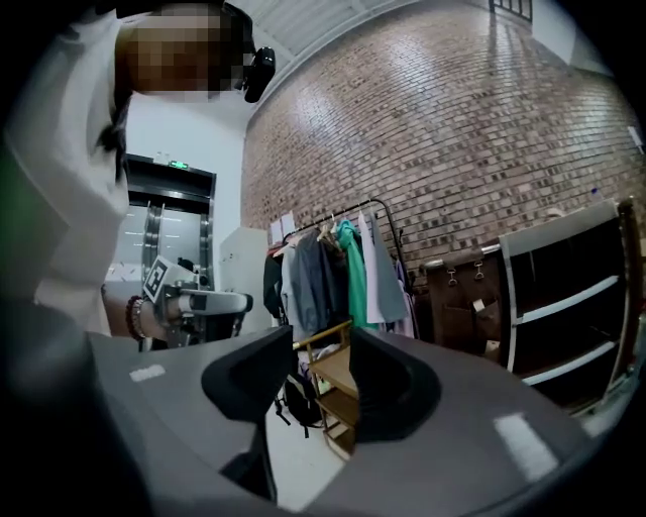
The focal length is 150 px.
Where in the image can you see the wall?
[455,121]

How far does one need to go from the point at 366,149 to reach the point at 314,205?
73.3 cm

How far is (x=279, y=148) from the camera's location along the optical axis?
2016 millimetres

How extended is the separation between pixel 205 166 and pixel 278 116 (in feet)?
5.466

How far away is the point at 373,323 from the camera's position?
27.38 inches

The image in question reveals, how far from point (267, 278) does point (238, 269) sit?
767 mm

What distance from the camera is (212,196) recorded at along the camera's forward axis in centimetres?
232.2

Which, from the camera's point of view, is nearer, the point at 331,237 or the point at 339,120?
the point at 331,237

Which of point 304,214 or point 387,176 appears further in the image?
point 304,214

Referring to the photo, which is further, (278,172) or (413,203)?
(278,172)

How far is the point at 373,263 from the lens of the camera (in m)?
0.699

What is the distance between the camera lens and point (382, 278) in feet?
2.171

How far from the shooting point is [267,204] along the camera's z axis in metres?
2.091

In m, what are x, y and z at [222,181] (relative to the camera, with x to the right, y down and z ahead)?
(-1.968, -1.454, 2.520)

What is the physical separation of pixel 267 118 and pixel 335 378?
155.75 inches

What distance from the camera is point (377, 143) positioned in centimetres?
112.1

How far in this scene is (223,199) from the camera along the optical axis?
8.201 feet

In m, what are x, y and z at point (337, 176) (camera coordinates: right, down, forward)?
(0.140, -0.761, 1.373)
